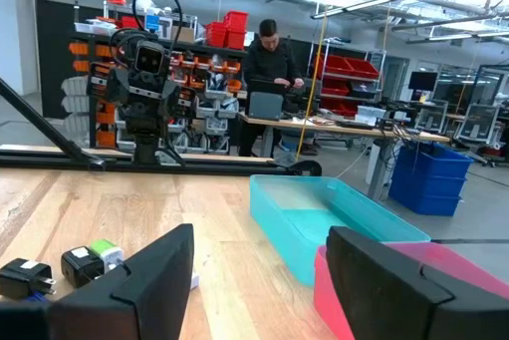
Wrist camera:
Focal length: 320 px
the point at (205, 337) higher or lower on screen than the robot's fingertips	lower
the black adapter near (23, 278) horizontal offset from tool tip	8.3 inches to the left
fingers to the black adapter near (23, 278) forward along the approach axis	6.5 inches
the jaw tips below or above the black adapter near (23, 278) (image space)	above
